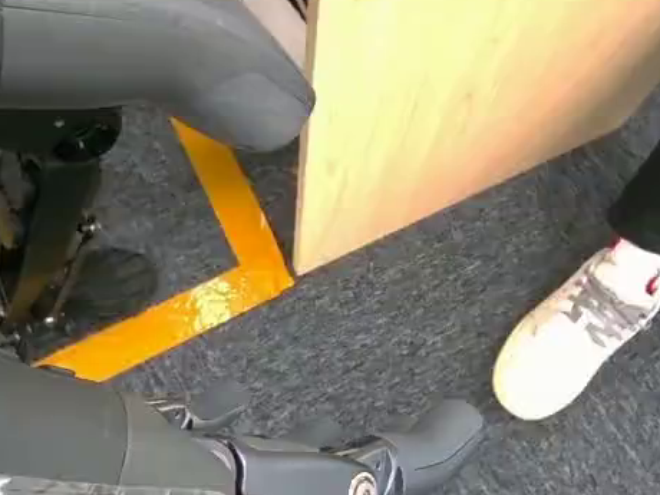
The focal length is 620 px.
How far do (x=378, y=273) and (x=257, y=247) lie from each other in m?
0.169

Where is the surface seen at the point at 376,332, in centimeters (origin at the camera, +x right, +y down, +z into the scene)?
(6.1, 11.3, 82.4)

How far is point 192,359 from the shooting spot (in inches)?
30.57

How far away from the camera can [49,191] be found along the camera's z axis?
516 mm

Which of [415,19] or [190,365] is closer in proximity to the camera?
[415,19]

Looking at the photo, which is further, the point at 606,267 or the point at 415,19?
the point at 606,267

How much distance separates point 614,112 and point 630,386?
39.7cm

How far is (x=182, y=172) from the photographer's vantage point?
88.1 cm

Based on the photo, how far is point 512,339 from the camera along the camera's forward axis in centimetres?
79.5

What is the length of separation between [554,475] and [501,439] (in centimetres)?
7.9

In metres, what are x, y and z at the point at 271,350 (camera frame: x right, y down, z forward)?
(-0.075, 0.133, 0.794)

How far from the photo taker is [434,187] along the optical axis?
81.4 cm

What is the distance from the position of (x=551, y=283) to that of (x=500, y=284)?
0.078 metres

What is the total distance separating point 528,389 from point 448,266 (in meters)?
0.203

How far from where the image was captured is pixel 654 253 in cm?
71.7

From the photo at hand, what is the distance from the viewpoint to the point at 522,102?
0.718 m

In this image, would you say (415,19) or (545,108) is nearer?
(415,19)

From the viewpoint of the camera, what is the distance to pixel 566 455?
79.5 cm

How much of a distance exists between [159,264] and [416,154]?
370mm

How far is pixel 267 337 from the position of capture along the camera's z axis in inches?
31.51

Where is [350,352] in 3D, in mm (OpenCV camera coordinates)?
(27, 137, 809)
